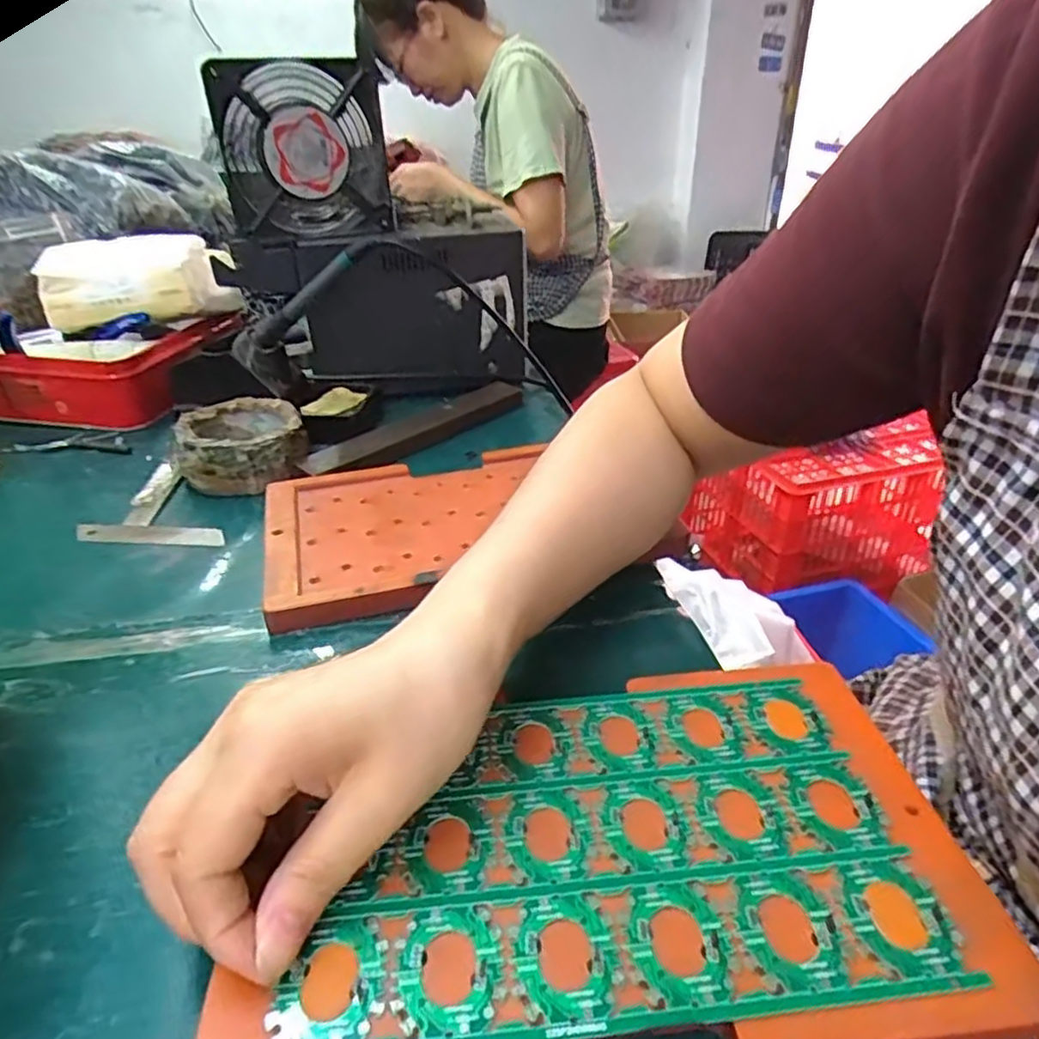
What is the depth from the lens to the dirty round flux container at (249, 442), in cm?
49.9
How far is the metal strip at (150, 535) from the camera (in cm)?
43.6
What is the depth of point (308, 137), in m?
0.52
